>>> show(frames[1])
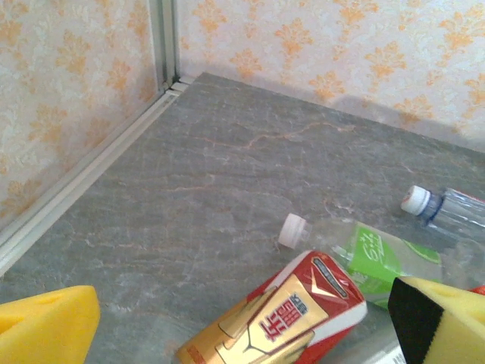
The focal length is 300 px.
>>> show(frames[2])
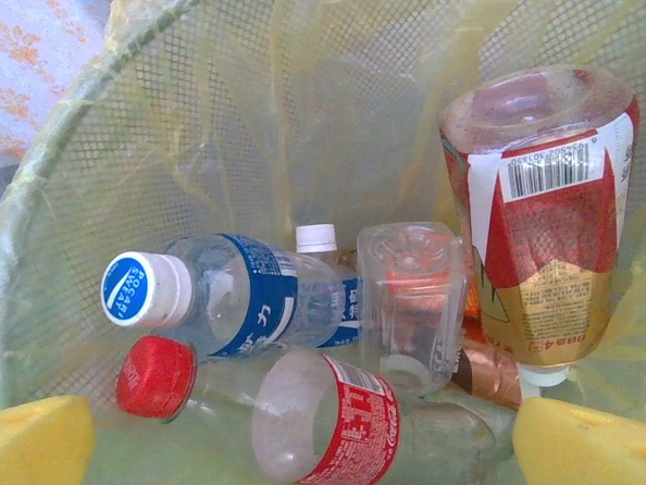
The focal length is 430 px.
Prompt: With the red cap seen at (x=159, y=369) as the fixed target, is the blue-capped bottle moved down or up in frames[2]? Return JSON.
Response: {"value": "down"}

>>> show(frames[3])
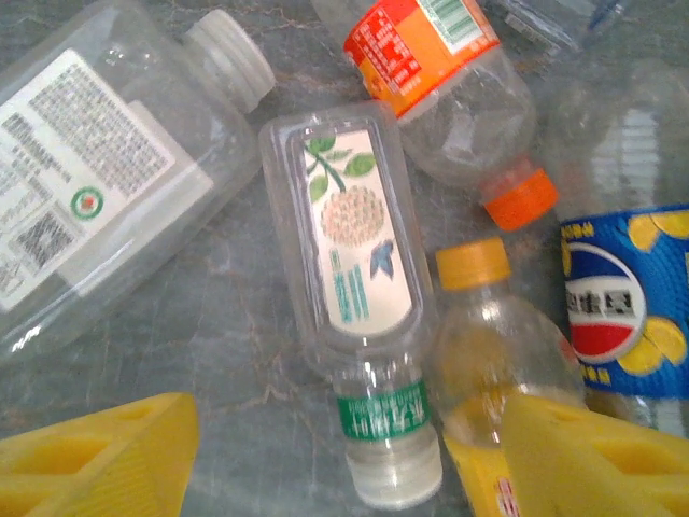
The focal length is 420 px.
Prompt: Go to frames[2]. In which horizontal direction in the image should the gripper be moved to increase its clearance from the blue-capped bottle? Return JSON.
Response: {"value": "right"}

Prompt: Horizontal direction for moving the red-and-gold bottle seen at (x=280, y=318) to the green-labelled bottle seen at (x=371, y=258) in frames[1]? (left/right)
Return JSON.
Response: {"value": "right"}

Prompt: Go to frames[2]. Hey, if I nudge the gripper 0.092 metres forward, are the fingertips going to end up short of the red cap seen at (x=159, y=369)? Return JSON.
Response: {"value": false}

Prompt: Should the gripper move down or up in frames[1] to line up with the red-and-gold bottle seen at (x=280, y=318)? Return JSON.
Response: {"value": "down"}

